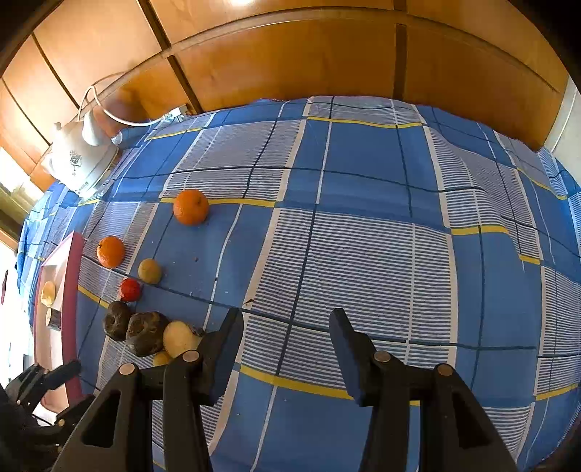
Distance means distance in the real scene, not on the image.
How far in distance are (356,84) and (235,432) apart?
0.472 meters

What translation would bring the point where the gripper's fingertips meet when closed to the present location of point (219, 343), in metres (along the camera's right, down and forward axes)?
(-0.028, 0.001, -0.045)

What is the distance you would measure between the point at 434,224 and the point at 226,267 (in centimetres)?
20.3

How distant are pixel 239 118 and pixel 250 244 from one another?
0.768 feet

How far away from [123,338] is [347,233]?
245 mm

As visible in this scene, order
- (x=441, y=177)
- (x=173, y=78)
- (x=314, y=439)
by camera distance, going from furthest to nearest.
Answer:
1. (x=173, y=78)
2. (x=441, y=177)
3. (x=314, y=439)

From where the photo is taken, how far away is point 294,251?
0.196 meters

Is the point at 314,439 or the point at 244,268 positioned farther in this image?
the point at 244,268

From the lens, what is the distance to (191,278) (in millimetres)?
205

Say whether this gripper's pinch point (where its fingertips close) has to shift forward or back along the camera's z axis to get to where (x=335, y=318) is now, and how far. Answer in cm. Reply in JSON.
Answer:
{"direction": "back", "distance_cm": 2.6}

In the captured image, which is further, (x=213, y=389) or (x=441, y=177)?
(x=441, y=177)

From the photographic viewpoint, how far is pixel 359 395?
0.064 m

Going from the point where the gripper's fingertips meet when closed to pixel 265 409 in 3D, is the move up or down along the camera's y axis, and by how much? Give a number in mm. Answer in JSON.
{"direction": "down", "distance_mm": 83}

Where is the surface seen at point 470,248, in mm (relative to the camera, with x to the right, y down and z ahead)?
(173, -5, 157)

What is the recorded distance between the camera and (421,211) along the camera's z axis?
7.37 inches

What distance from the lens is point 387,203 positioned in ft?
0.648

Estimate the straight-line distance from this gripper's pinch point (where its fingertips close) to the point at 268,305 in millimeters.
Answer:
52

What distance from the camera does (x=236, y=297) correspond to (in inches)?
7.39

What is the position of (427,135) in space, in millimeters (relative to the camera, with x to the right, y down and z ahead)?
(179, -149, 210)

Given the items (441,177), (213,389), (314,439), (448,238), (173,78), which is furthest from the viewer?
(173,78)

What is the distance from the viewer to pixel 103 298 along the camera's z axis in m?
0.214

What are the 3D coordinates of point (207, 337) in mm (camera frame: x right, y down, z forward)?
(-34, 36, 89)

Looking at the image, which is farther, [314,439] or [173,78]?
[173,78]

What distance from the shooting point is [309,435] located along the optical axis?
126 millimetres

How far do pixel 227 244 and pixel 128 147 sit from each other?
428mm

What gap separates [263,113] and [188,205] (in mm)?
203

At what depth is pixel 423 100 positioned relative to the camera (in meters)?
0.258
